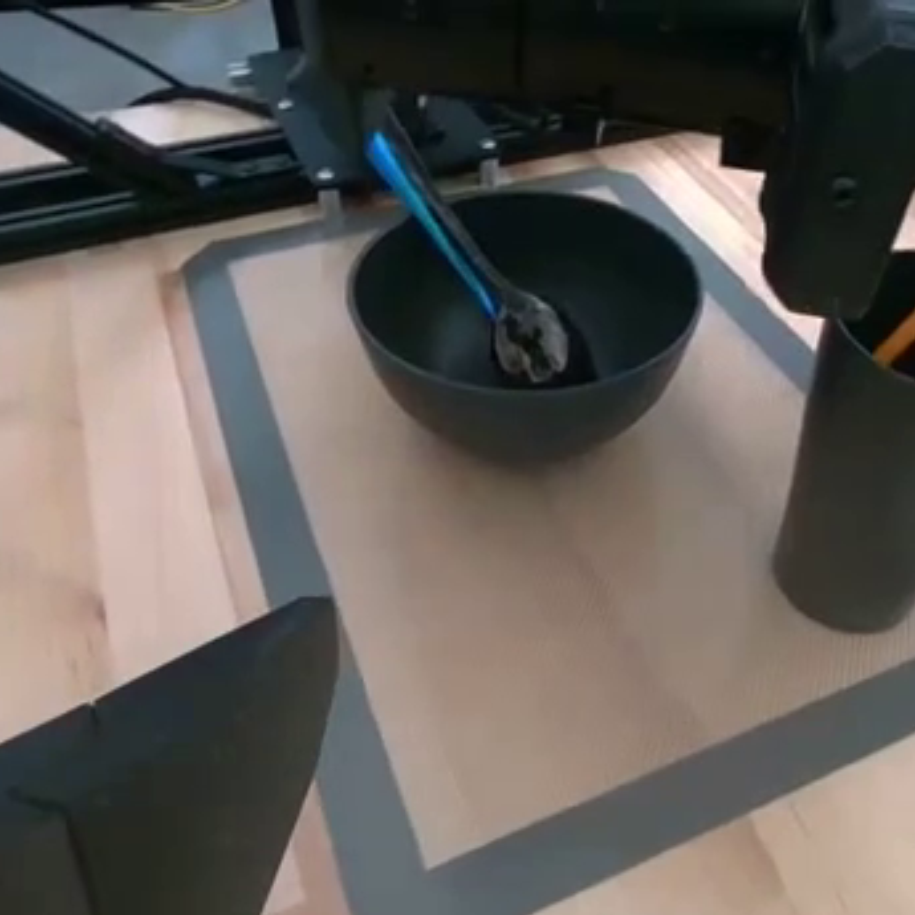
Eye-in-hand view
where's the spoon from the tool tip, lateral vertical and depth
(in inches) 2.7 left / 0.8 up / 12.3 forward
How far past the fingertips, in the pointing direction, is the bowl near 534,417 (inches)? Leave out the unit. 8.5
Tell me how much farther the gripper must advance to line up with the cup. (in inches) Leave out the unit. 5.8
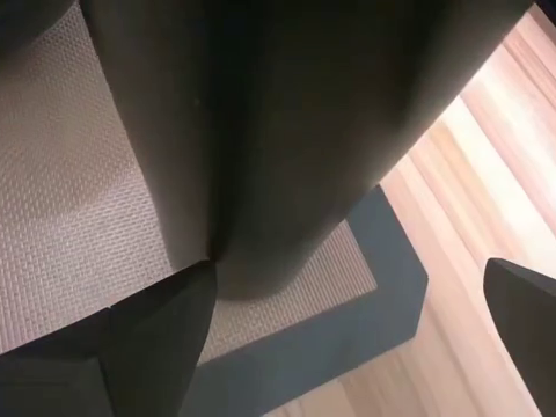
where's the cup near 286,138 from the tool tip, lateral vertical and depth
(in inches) 0.6 left / 1.8 up / 1.5 back
